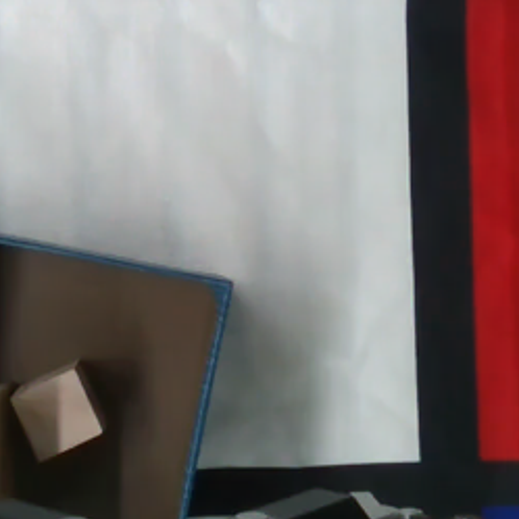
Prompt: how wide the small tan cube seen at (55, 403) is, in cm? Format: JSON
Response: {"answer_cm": 3.1}

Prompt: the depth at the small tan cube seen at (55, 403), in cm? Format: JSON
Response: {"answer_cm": 39.6}

